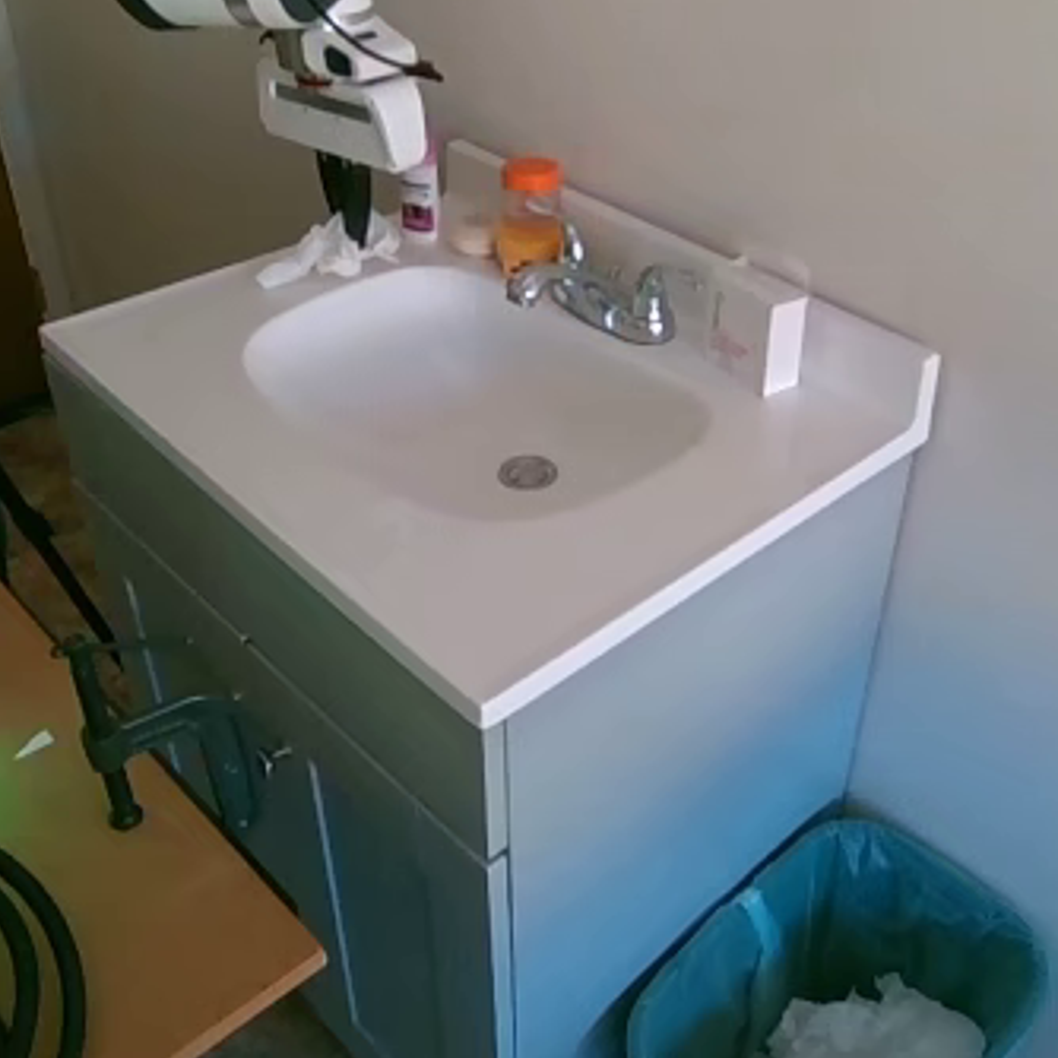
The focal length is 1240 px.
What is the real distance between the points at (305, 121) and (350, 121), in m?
0.069
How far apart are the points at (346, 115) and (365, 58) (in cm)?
7.1
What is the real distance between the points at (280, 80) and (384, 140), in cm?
15.4
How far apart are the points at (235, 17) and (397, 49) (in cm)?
13.7
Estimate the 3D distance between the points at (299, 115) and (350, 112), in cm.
7.6
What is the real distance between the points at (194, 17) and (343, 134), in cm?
16.4
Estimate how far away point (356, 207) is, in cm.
114.5
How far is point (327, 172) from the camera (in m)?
1.146
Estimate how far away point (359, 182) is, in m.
1.133
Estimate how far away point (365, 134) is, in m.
1.070
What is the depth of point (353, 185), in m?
1.129
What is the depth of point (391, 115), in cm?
104.2
